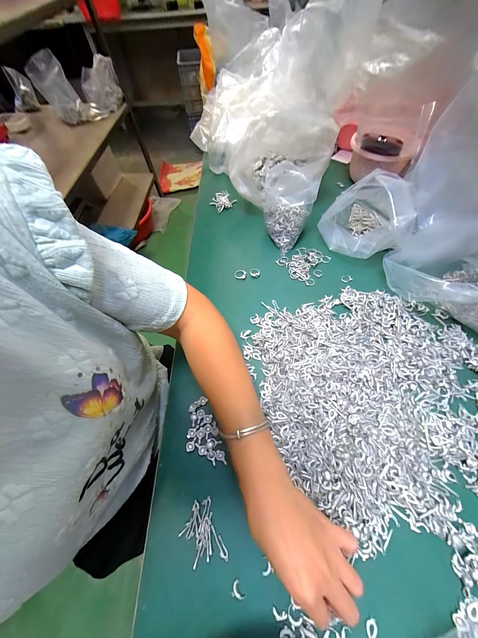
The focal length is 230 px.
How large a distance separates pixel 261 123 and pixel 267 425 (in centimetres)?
48.5

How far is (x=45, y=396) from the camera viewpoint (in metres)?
0.168

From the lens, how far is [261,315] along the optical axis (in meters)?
0.404

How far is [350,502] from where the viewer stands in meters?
0.266

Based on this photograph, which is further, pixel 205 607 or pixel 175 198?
pixel 175 198

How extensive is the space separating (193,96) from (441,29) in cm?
192.1

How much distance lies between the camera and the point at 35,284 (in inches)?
6.83

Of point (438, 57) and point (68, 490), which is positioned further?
point (438, 57)

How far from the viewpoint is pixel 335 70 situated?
51.4 cm

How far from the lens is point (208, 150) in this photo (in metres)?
0.669

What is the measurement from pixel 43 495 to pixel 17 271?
161 mm

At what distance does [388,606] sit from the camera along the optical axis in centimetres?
23.2

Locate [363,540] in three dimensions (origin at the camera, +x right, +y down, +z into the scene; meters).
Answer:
(0.136, 0.243, 0.251)

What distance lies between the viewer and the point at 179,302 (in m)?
0.260

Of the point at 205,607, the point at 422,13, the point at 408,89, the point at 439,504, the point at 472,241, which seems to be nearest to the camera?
the point at 205,607

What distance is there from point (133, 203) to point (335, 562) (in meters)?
1.852

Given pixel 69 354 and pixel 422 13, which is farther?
pixel 422 13

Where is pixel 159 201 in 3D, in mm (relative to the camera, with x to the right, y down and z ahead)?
(-617, -913, 1784)

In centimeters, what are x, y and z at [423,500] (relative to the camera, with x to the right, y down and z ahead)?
(21.2, 20.8, 26.4)

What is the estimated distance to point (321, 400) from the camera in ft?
1.023

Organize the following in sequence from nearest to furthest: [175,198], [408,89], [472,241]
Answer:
[472,241]
[408,89]
[175,198]

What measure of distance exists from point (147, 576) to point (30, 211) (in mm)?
360

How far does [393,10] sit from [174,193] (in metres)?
1.591
